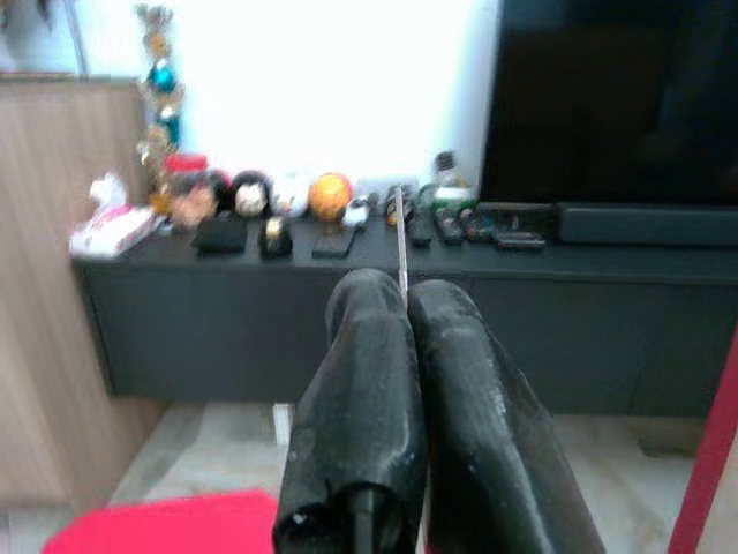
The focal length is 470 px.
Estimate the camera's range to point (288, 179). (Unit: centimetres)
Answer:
111.6
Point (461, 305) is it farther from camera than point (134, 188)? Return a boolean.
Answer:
False
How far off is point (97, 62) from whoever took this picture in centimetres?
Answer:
110.8
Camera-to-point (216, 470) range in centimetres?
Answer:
110.8
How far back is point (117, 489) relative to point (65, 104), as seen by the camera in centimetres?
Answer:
17.5
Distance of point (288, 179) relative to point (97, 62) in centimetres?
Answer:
53.1
